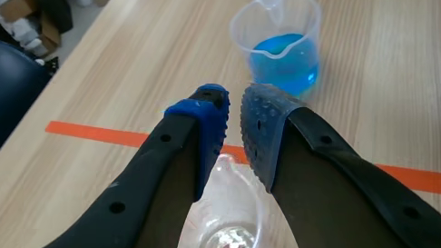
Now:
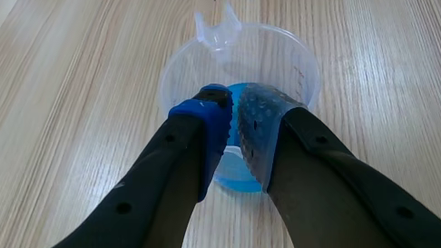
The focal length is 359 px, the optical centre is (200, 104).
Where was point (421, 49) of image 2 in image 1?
[422, 21]
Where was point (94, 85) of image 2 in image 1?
[193, 39]
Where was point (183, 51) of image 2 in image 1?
[247, 7]
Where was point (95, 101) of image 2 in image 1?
[193, 48]
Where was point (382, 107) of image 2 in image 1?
[381, 56]
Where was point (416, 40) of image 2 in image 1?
[420, 15]
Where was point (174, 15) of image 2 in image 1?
out of view
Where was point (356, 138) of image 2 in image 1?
[357, 73]
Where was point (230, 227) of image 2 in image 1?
hidden
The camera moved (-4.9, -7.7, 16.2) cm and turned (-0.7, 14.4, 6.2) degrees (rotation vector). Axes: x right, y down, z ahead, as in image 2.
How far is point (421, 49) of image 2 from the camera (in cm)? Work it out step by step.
Match in image 1: (422, 21)
Lens distortion: small
Without the rotation = (422, 21) rotated by (0.7, -14.4, -6.2) degrees = (304, 9)
Shift in x = 304 - 421 = -117 px
Pixels from centre = 304 - 200 = 104 px
Depth = (focal length * move right - pixels from centre * move ahead) / shift = (359 * (-4.9) - 104 * 16.2) / (-117) = (-1759.1 - 1684.8) / (-117) = -3443.9 / (-117) = 29.4 cm
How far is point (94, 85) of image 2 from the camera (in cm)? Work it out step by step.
Match in image 1: (193, 39)
Lens distortion: small
Without the rotation = (193, 39) rotated by (0.7, -14.4, -6.2) degrees = (93, 38)
Shift in y = 38 - 85 = -47 px
Pixels from centre = 38 - 104 = -66 px
Depth = (focal length * move down - pixels from centre * move ahead) / shift = (359 * (-7.7) - (-66) * 16.2) / (-47) = (-2764.3 - (-1069.2)) / (-47) = -1695.1 / (-47) = 36.1 cm
